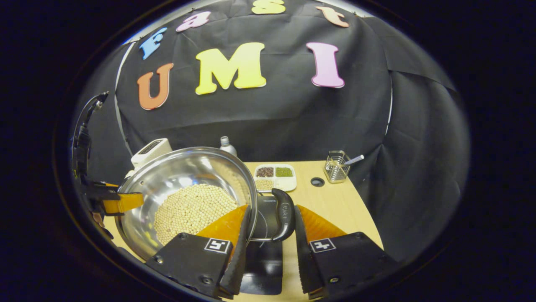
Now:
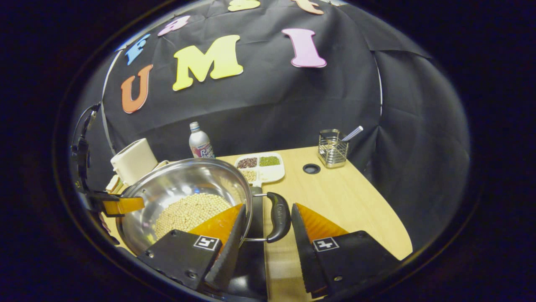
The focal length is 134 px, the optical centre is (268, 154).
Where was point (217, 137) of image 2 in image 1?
[237, 143]
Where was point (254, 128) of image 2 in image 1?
[271, 138]
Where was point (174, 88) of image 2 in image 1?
[197, 91]
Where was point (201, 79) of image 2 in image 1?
[225, 87]
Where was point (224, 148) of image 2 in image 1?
[243, 154]
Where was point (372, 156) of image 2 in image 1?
[371, 170]
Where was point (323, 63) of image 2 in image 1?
[341, 84]
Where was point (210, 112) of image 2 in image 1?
[231, 120]
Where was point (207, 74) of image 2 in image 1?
[231, 83]
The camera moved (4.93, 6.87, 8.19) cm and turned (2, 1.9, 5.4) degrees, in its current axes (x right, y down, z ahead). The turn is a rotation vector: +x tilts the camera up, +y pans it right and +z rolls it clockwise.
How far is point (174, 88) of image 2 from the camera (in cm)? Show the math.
Same point in image 1: (197, 91)
Lens distortion: too large to triangulate
Depth ≈ 46.9 cm
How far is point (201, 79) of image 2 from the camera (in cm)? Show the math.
Same point in image 1: (225, 87)
Lens distortion: too large to triangulate
Depth ≈ 47.8 cm
